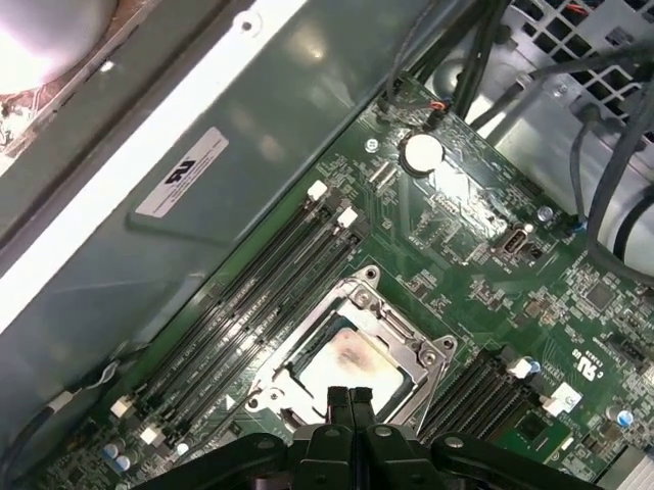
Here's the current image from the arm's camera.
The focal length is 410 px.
What depth does the camera see the chip at (343, 357) at? [meters]
Answer:
0.209 metres.
How far does point (15, 192) lie from the point of view of this shot? [meters]
Answer:
0.070 metres.
Estimate, in the real 3D scene, the distance from point (266, 82) to the chip at (343, 357). [meters]
Answer:
0.145 metres.
how much further is point (460, 203) than point (55, 254) from the cam
[meters]
Answer:
0.148 metres.
Along the viewing direction, how far away is point (28, 468)? [meters]
Answer:
0.201 metres.
Point (266, 82) vs point (279, 248), which is nearer the lens?
Answer:
Point (266, 82).
